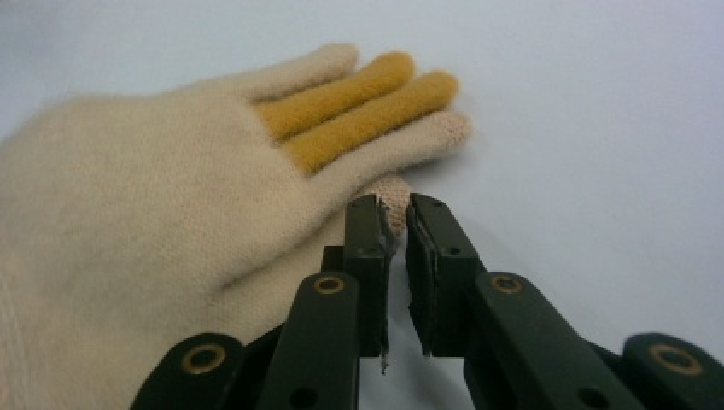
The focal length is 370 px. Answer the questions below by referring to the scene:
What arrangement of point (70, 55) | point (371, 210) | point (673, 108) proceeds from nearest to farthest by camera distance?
point (371, 210) → point (673, 108) → point (70, 55)

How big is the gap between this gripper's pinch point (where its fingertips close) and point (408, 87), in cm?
5.1

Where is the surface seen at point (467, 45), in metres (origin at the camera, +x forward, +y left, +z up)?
(0.165, -0.048, 0.072)

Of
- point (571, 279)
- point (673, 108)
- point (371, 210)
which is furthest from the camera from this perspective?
point (673, 108)

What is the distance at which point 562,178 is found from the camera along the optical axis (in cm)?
13.4

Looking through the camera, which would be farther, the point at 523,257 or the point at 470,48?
the point at 470,48

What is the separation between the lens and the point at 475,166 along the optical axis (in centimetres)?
13.6

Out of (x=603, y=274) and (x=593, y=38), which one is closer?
(x=603, y=274)

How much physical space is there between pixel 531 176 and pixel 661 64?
85mm

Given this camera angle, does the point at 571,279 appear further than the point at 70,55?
No

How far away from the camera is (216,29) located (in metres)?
0.179

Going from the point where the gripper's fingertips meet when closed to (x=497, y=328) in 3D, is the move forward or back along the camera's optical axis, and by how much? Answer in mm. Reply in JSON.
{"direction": "back", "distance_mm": 50}

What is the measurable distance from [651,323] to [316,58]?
5.48 inches

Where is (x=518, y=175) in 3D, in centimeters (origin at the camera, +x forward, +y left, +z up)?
(13.3, -5.7, 1.1)

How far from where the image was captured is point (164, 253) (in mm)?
89

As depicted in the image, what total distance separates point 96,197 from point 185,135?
0.035 m

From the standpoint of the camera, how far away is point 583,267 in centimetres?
12.0

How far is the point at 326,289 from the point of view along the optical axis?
0.237 feet

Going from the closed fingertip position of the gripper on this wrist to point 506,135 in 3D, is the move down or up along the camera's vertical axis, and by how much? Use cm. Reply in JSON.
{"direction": "up", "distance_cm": 3.5}

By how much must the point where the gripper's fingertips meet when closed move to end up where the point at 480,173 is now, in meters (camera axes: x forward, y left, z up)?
(0.022, -0.035, 0.020)

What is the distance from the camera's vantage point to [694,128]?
0.141m

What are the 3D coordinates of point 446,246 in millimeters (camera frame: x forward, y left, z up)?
(79, -18, -9)

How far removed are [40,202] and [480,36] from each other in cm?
17.6

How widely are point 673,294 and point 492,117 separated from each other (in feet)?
0.274

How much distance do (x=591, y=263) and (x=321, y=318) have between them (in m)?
0.100

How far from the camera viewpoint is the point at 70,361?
0.280 ft

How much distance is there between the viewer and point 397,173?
12.4cm
